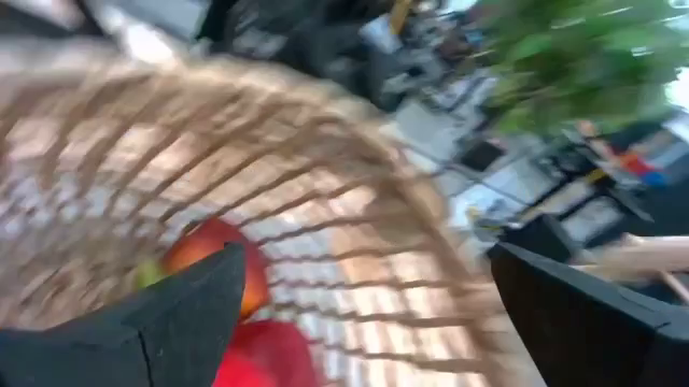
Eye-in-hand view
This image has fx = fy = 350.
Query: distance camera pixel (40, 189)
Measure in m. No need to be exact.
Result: Maybe 0.23 m.
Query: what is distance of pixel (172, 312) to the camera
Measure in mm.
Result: 67 mm from the camera.
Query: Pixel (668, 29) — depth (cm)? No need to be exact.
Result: 31 cm from the camera.
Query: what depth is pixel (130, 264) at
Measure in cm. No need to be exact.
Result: Estimated at 29 cm.
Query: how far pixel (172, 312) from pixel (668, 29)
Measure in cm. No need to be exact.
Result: It comes to 45 cm.
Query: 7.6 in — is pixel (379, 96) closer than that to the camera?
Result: nope
